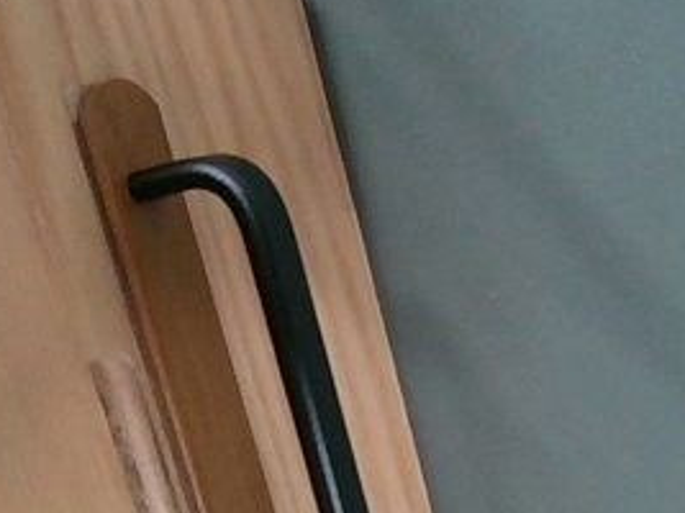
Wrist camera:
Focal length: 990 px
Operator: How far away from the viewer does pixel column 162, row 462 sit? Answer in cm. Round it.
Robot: About 21 cm
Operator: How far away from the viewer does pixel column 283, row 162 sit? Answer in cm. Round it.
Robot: About 31 cm
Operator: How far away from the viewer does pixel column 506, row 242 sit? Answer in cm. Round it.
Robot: About 34 cm
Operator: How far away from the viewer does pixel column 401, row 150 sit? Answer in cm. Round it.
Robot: About 35 cm
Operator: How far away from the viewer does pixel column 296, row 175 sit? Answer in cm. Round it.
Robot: About 32 cm
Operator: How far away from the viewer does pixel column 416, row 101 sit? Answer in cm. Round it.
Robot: About 34 cm
